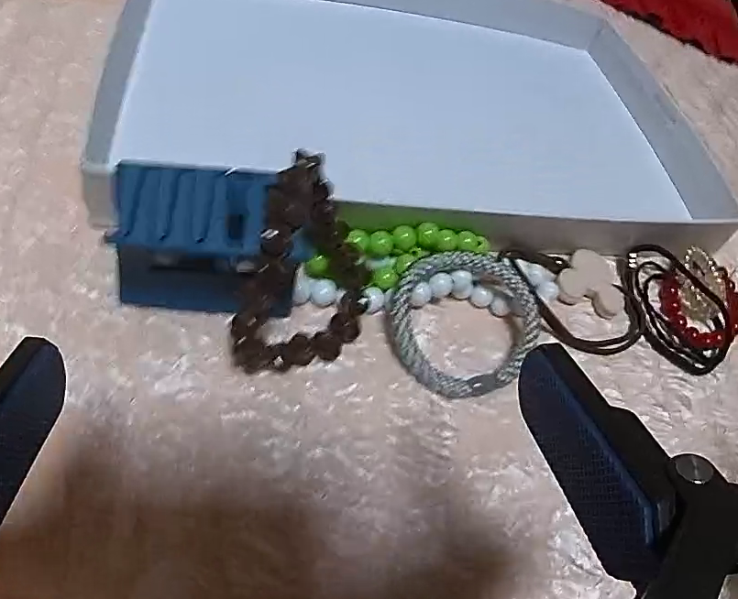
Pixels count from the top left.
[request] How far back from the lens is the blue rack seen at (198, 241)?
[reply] Around 156 mm.
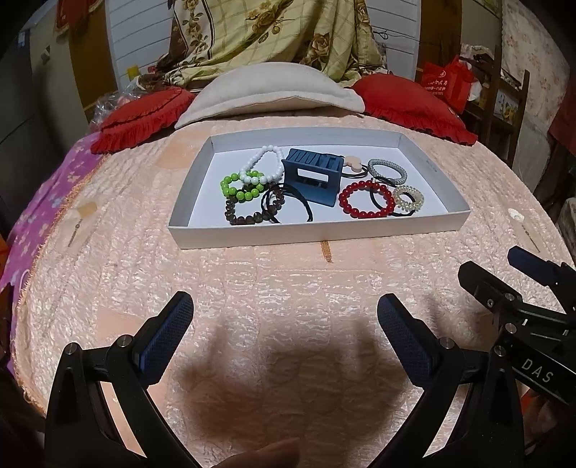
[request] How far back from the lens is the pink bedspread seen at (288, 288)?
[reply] Around 181 mm.
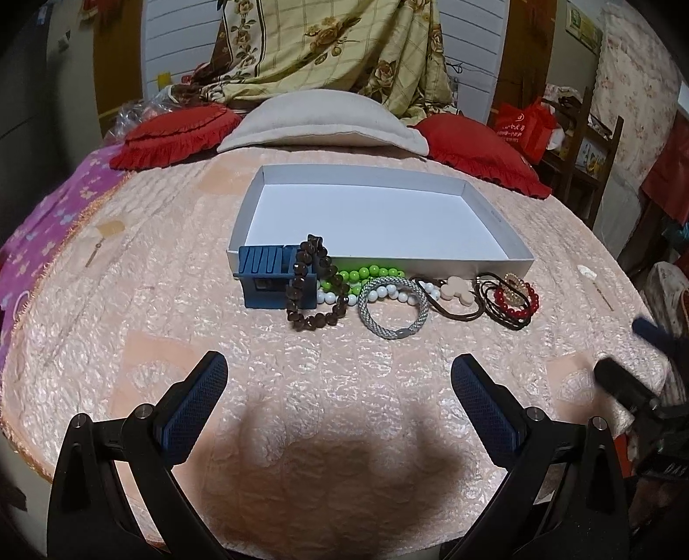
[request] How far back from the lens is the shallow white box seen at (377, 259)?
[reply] Around 232 mm.
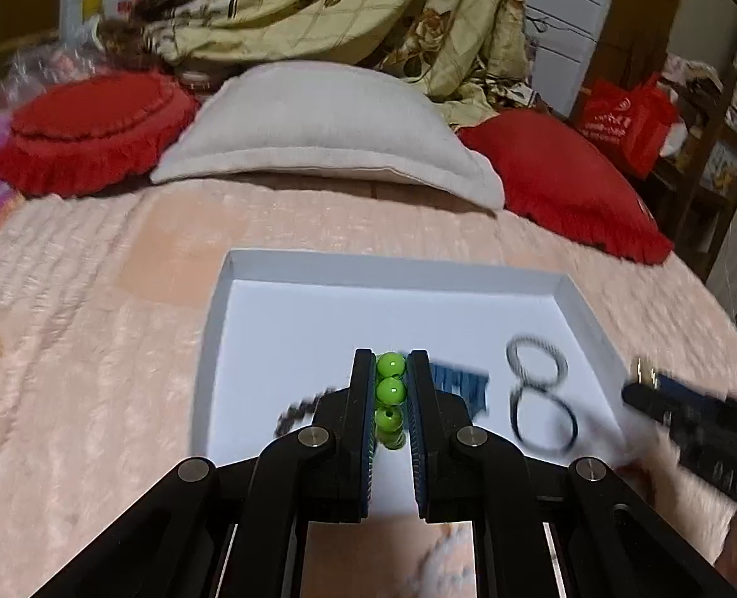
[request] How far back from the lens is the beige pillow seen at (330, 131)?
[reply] Around 412 mm.
